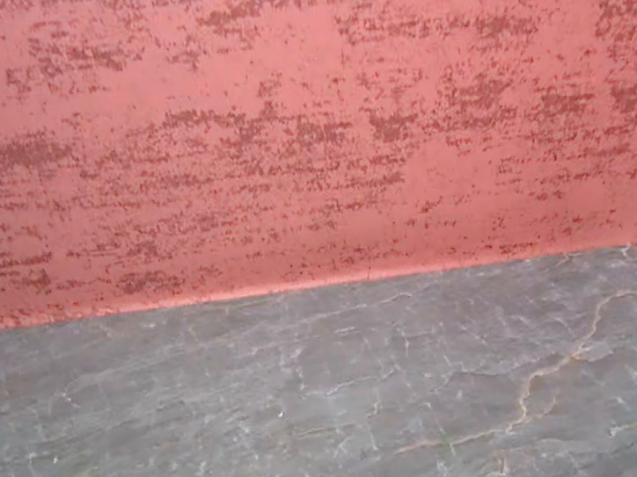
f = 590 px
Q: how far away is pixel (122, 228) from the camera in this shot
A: around 51.5 cm
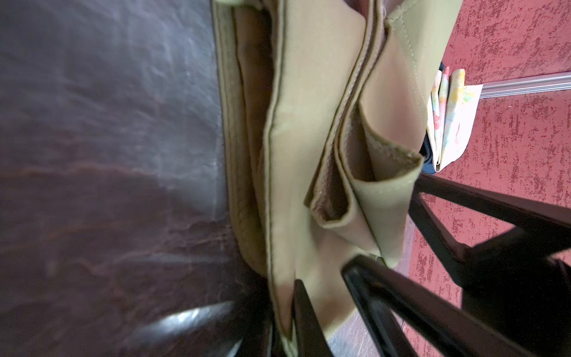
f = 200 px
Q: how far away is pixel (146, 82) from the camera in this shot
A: around 5.2 cm
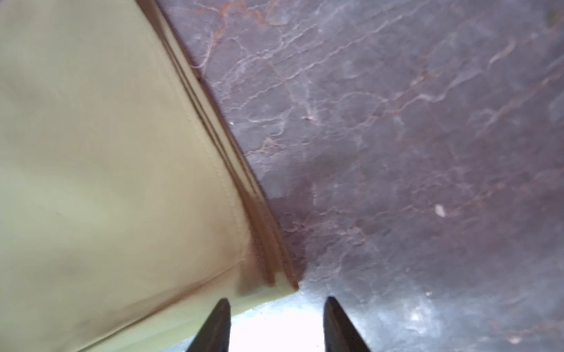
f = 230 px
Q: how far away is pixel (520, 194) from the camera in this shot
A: around 11.6 cm
